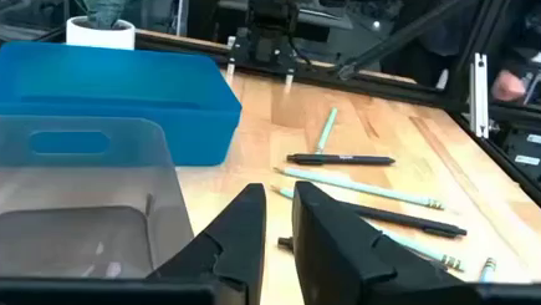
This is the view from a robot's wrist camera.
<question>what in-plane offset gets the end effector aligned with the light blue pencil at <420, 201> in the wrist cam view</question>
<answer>right 7.1 inches / down 6.5 inches</answer>
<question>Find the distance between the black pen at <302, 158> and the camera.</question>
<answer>about 18.6 inches</answer>
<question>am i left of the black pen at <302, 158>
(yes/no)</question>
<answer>yes</answer>
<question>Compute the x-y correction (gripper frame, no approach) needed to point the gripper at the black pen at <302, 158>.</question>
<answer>right 2.3 inches / down 5.4 inches</answer>
